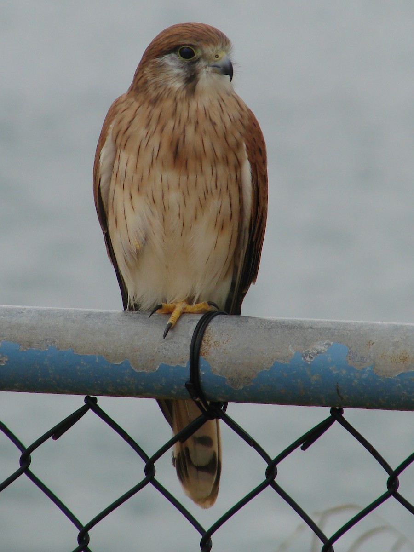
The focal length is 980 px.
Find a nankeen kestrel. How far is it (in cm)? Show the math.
Pixel: (182, 202)
Endpoints: (179, 26), (202, 507)
Span in the image = sqrt((202 - 179)**2 + (507 - 26)**2) = 482 px
Actual span ~ 30.0 cm
Distance = focal length * actual span / span in the image = 980 * 30.0 / 482 = 61.0 cm
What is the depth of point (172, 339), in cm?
38.7
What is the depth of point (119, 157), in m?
0.61
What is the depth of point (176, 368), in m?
0.38
